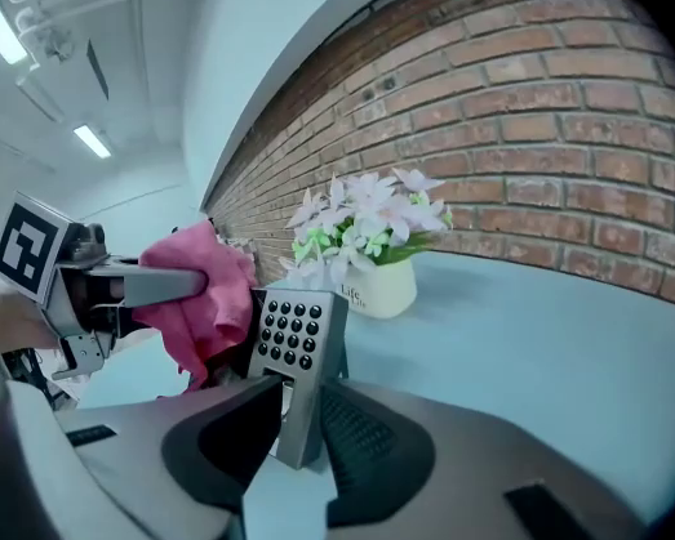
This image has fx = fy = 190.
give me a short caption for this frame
Grippers with a keypad and pink cloth
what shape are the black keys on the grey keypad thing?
Round
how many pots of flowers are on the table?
There is one pot of flowers on the table.
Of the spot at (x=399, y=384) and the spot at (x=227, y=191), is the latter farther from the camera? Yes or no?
yes
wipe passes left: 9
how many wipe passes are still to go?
There are 9 wipe passes left.
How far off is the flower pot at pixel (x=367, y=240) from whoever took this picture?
19.9 cm
